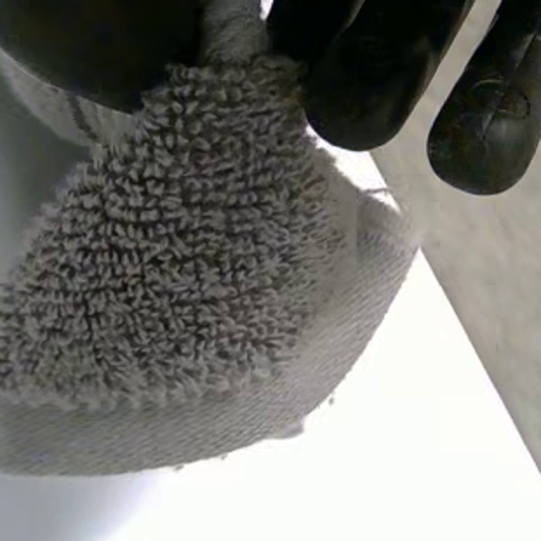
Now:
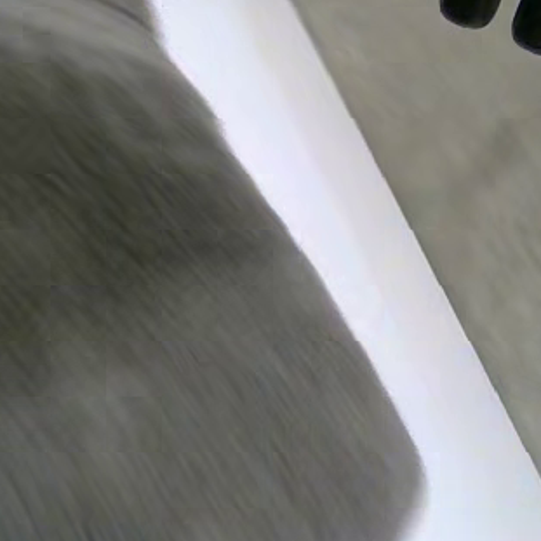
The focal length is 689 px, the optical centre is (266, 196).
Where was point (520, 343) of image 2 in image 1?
[409, 150]
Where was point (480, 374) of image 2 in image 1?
[375, 177]
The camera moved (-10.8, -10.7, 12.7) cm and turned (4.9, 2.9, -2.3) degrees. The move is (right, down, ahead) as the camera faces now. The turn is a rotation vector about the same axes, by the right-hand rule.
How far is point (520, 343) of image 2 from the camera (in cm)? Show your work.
Same point in image 1: (409, 150)
Lens distortion: small
Corrected for the turn = (409, 150) rotated by (-4.9, -2.9, 2.3) degrees = (373, 214)
Shift in x = 373 − 520 = -147 px
Pixels from centre = 373 − 266 = 107 px
Depth = (focal length × move right − pixels from centre × move ahead) / shift = (689 × (-10.8) − 107 × 12.7) / (-147) = (-7441.2 − 1358.9) / (-147) = -8800.1 / (-147) = 59.9 cm
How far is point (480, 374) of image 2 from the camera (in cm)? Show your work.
Same point in image 1: (375, 177)
Lens distortion: small
Corrected for the turn = (375, 177) rotated by (-4.9, -2.9, 2.3) degrees = (339, 240)
Shift in x = 339 − 480 = -141 px
Pixels from centre = 339 − 266 = 73 px
Depth = (focal length × move right − pixels from centre × move ahead) / shift = (689 × (-10.8) − 73 × 12.7) / (-141) = (-7441.2 − 927.1) / (-141) = -8368.3 / (-141) = 59.3 cm
